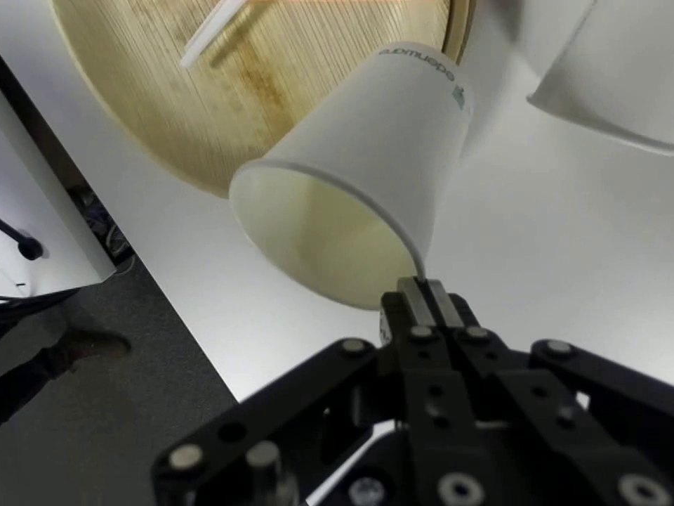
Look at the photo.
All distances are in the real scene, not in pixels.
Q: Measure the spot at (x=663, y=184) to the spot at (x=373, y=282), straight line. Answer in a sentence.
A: The actual distance between the spot at (x=663, y=184) and the spot at (x=373, y=282) is close to 8.5 inches.
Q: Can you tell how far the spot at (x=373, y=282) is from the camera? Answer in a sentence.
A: The photo places the spot at (x=373, y=282) at a depth of 7.8 inches.
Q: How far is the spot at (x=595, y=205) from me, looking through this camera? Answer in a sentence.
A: Measured from the camera, the spot at (x=595, y=205) is 12.5 inches away.
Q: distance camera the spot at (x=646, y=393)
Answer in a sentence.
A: In camera coordinates, the spot at (x=646, y=393) has a depth of 4.1 inches.
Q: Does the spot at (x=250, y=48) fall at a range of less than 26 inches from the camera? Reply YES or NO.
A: YES
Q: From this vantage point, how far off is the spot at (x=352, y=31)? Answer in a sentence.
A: The distance between the lens and the spot at (x=352, y=31) is 11.4 inches.
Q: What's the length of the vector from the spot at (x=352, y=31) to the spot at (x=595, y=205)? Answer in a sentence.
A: Measured point to point, the spot at (x=352, y=31) and the spot at (x=595, y=205) are 7.6 inches apart.
